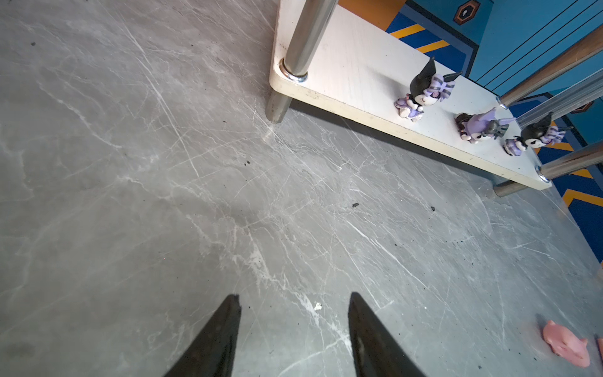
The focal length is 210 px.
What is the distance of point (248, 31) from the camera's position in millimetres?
314

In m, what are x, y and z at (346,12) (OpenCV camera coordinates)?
(0.080, -0.242, 0.319)

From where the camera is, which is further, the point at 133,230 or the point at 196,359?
the point at 133,230

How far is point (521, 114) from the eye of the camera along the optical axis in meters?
0.689

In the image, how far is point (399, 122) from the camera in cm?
25.1

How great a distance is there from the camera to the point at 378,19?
48.1 cm

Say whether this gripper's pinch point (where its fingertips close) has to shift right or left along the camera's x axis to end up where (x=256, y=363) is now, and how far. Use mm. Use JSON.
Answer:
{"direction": "left", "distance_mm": 28}

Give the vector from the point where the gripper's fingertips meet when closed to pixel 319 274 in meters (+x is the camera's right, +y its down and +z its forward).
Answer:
(0.026, 0.031, 0.112)

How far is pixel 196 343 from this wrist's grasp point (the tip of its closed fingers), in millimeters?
41

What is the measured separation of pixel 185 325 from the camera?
15.2 centimetres

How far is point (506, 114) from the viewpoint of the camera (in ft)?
1.370

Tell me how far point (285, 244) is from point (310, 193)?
64 millimetres

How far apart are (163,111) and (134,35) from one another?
0.331ft

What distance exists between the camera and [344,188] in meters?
0.263

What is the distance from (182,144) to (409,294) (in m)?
0.284

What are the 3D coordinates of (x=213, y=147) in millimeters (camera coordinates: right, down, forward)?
(-83, -35, 216)

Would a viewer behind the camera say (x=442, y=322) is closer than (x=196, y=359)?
No

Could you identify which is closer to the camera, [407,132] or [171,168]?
[171,168]

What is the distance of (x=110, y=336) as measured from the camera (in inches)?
5.33

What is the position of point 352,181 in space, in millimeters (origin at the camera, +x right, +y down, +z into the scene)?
(75, -4, 273)

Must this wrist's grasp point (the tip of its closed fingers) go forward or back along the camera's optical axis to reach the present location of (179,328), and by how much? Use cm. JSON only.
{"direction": "forward", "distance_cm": 5.6}

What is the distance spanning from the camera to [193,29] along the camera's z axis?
27.3 centimetres

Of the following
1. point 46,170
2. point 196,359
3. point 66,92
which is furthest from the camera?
point 66,92

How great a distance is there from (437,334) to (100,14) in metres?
0.492

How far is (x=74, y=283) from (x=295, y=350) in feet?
0.534

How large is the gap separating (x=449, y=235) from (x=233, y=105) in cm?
34.0

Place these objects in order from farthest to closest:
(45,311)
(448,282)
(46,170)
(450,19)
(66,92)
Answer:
(450,19) → (448,282) → (66,92) → (46,170) → (45,311)
